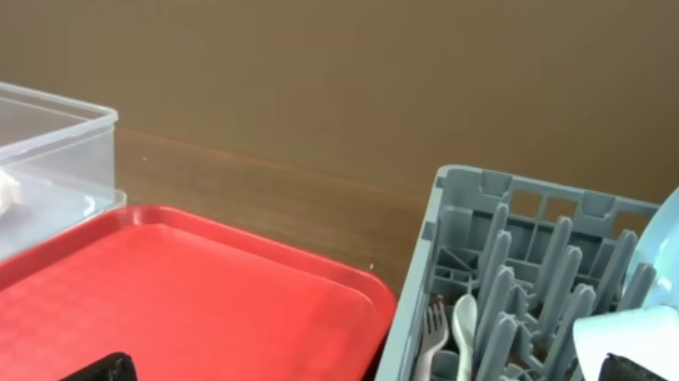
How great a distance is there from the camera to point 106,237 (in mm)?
462

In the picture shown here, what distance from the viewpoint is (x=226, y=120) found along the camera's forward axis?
68.6 cm

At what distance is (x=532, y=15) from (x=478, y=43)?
63 millimetres

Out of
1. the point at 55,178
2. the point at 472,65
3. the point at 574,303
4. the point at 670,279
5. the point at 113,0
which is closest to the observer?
the point at 574,303

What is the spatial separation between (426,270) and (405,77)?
33.1 centimetres

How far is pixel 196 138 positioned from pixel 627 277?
57.4cm

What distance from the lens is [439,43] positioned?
1.810 feet

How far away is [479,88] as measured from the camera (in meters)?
0.554

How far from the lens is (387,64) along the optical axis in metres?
0.580

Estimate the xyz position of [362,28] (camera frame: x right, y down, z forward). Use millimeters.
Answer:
(28, -192, 575)

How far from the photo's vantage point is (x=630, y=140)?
20.37 inches

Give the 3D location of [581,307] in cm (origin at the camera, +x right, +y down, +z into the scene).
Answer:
(16.3, 7.9, 31.1)

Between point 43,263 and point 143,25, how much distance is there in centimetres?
38.8

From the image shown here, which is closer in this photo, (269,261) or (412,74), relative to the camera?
(269,261)

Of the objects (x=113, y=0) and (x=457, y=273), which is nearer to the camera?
(x=457, y=273)

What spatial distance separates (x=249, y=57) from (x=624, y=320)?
536 mm

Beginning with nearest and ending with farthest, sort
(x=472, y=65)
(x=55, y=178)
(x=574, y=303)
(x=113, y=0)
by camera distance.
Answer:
(x=574, y=303)
(x=55, y=178)
(x=472, y=65)
(x=113, y=0)

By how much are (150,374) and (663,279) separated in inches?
15.66

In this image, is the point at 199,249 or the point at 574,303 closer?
the point at 574,303

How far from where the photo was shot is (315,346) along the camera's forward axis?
35.6 centimetres

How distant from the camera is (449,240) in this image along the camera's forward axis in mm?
475

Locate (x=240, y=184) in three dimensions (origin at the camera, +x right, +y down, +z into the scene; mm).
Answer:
(-120, -7, 603)

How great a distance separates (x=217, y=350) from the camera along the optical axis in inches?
13.57
